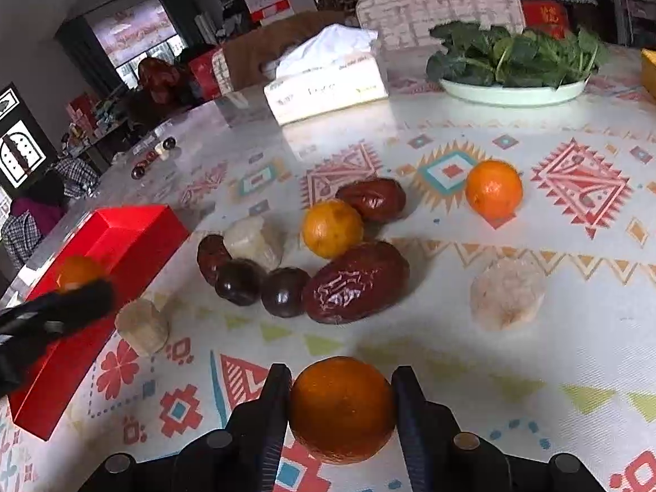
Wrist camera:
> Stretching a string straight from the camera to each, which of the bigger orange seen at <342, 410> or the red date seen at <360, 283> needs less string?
The bigger orange
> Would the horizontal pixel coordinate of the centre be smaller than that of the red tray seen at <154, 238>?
No
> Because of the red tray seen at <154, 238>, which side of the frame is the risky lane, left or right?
Left
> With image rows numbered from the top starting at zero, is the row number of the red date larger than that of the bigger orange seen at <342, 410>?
No
